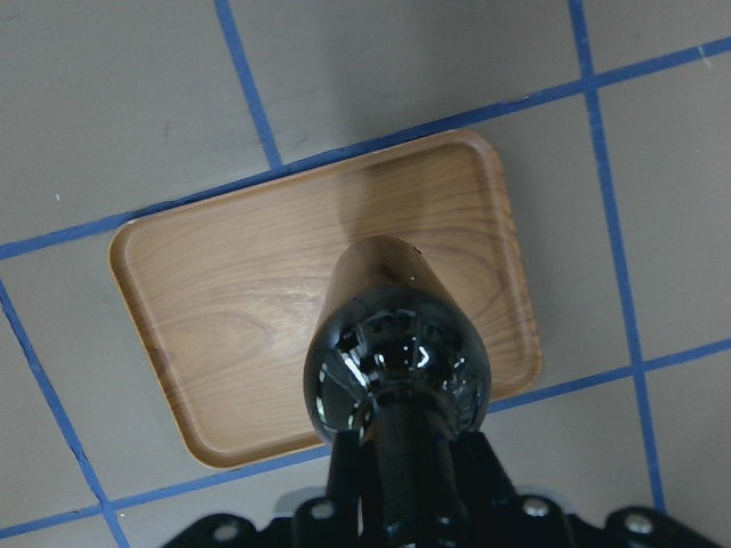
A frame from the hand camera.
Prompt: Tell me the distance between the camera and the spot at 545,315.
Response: approx. 445 millimetres

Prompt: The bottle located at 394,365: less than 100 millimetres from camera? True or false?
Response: false

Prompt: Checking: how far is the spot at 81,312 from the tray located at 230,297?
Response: approx. 122 millimetres

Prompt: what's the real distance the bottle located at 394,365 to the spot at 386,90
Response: approx. 267 millimetres

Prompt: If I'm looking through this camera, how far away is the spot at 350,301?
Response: approx. 219 millimetres

